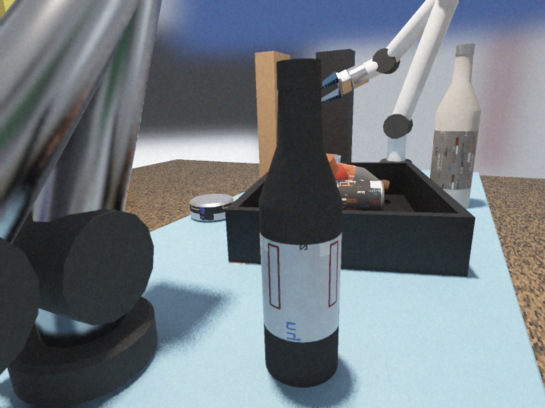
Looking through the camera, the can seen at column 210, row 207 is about 629 mm away.
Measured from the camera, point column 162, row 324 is 340 mm away.
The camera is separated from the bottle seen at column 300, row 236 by 226 mm.
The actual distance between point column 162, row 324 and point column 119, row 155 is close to 172 mm.
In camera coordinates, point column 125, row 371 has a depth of 262 mm.
